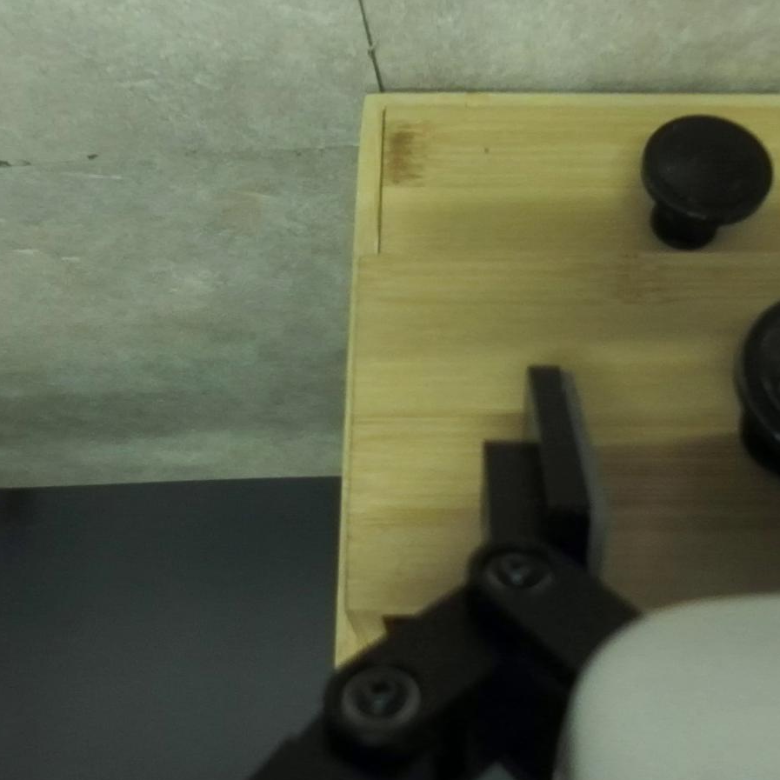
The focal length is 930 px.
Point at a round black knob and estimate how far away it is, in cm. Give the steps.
Pixel: (706, 167)
Endpoints: (654, 205), (755, 137)
Apparent size = sqrt((755 - 654)^2 + (205 - 137)^2) = 122 px
True size ≈ 2.9 cm
Depth = focal length * true size / apparent size = 930 * 2.9 / 122 = 22.1 cm
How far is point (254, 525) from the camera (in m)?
0.580
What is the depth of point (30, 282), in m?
0.360
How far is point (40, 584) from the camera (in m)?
0.585
